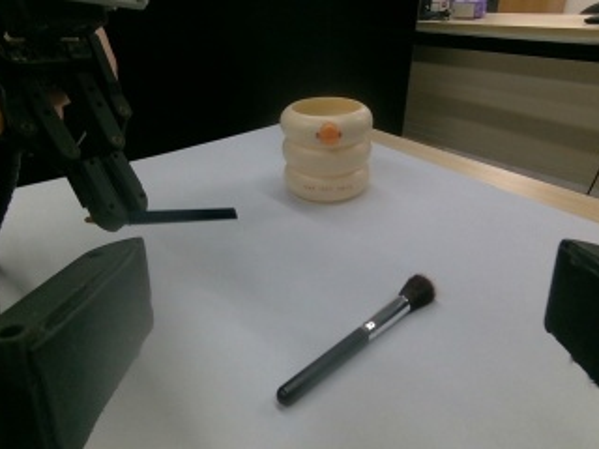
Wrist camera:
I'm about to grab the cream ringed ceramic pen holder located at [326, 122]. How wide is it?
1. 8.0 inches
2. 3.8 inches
2.
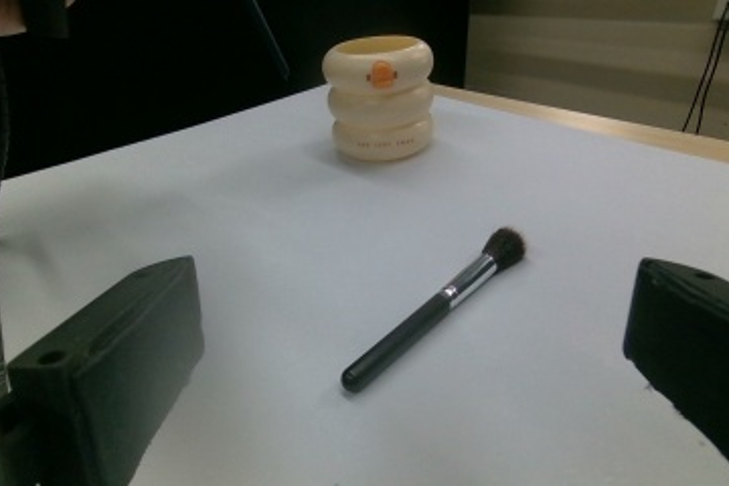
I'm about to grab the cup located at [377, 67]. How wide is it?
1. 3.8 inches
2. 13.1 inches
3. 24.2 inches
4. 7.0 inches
1.
